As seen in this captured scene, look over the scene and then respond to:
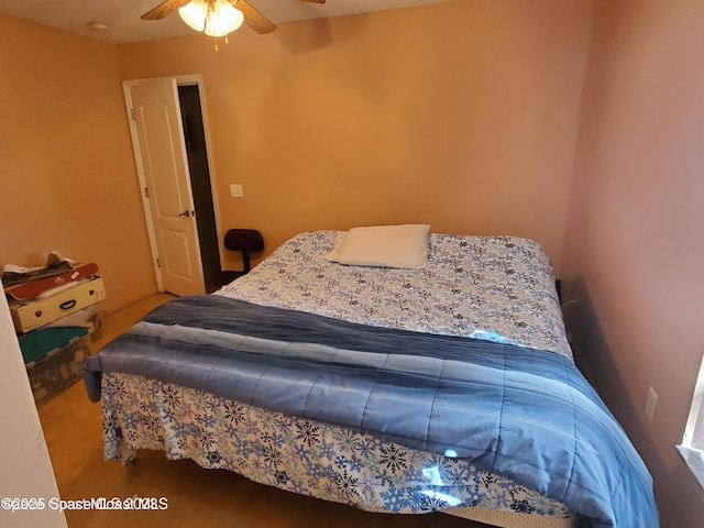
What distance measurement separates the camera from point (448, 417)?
1.19 meters

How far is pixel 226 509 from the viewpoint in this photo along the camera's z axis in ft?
5.34

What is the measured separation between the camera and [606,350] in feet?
6.87

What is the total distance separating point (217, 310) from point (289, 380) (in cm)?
70

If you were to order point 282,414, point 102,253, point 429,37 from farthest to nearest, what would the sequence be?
point 102,253, point 429,37, point 282,414

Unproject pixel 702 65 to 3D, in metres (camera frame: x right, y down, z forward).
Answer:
(1.17, -0.66, 1.32)

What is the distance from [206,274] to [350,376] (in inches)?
131

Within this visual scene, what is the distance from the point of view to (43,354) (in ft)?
7.61

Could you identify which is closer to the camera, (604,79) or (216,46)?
(604,79)

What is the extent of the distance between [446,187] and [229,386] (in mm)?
2142

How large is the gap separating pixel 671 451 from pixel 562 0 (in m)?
2.50

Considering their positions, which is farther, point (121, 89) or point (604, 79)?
point (121, 89)

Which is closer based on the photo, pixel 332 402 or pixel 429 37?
pixel 332 402

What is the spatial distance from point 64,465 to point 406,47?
3.12m

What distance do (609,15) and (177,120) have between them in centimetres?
295

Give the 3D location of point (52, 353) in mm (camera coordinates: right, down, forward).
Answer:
(-1796, 537, 2379)

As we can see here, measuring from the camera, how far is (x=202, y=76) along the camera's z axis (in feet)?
10.6

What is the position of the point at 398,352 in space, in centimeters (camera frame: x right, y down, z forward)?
(18, 33, 149)

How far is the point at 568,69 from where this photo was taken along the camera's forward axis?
2.54 meters

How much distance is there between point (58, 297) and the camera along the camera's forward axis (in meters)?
2.61

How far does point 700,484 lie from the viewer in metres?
1.19

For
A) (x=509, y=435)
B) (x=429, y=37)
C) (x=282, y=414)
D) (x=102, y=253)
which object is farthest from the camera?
(x=102, y=253)

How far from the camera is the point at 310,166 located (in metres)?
3.18
